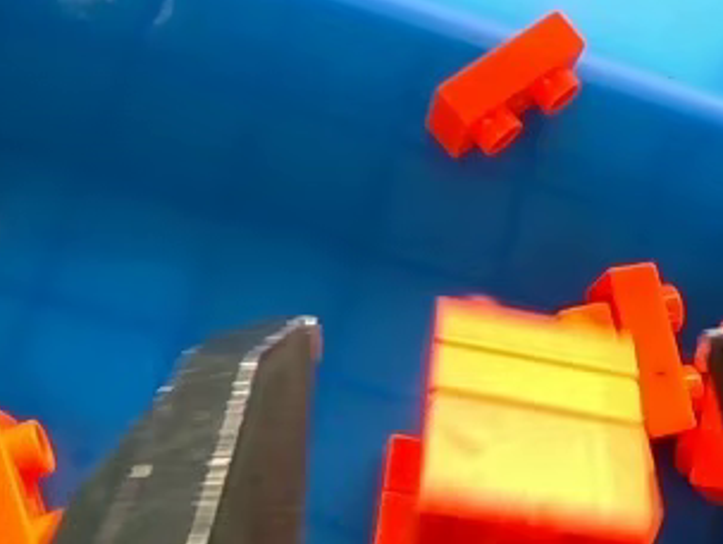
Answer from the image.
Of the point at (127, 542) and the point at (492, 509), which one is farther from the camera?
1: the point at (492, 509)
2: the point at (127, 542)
1
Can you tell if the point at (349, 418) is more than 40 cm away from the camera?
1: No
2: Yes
1
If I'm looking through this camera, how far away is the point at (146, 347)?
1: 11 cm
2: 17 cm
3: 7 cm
2
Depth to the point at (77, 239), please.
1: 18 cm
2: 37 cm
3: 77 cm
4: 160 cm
1
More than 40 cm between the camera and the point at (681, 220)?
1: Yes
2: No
2
